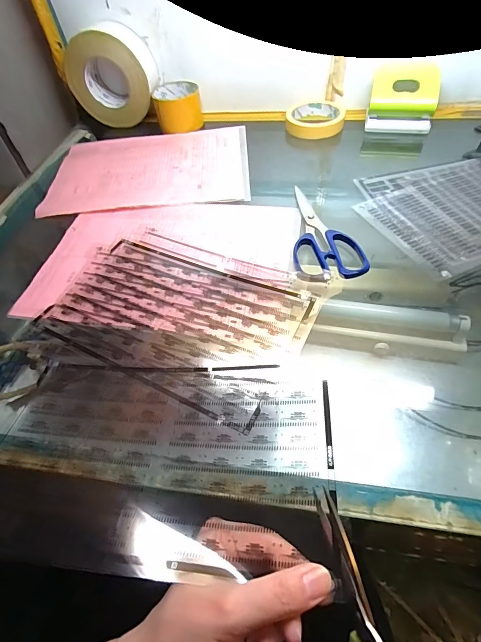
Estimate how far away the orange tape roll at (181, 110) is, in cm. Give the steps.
Edges: (177, 80), (177, 133)
Actual span across the line of sight ≈ 9.3 cm
Span in pixels = 133 − 80 = 53 px
Focal length ≈ 340 px
Depth = focal length × actual span / span in pixels = 340 × 9.3 / 53 = 59.7 cm
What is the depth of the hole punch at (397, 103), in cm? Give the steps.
Edges: (369, 98), (439, 98)
Actual span across the line of sight ≈ 10.9 cm
Span in pixels = 439 − 369 = 70 px
Depth = focal length × actual span / span in pixels = 340 × 10.9 / 70 = 52.9 cm
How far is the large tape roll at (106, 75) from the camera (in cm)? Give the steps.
Edges: (112, 22), (112, 128)
Actual span across the line of sight ≈ 18.2 cm
Span in pixels = 128 − 22 = 106 px
Depth = focal length × actual span / span in pixels = 340 × 18.2 / 106 = 58.4 cm
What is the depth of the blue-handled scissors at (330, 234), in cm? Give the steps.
Edges: (294, 194), (369, 265)
Actual span across the line of sight ≈ 12.3 cm
Span in pixels = √((369 − 294)² + (265 − 194)²) = 103 px
Depth = focal length × actual span / span in pixels = 340 × 12.3 / 103 = 40.6 cm
